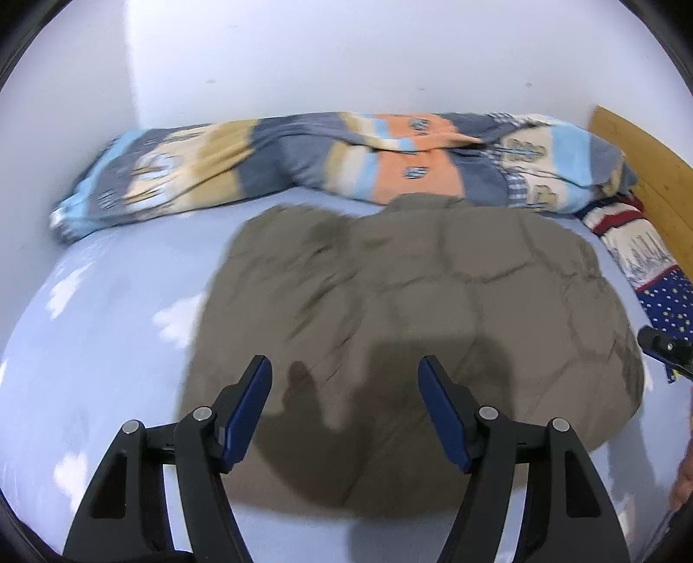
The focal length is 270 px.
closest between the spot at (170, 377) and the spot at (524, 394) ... the spot at (524, 394)
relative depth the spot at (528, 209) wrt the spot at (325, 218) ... 24.0cm
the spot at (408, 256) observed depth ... 21.6cm
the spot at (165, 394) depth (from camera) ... 22.5cm
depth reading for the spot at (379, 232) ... 23.2cm
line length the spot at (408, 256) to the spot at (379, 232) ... 3.5cm
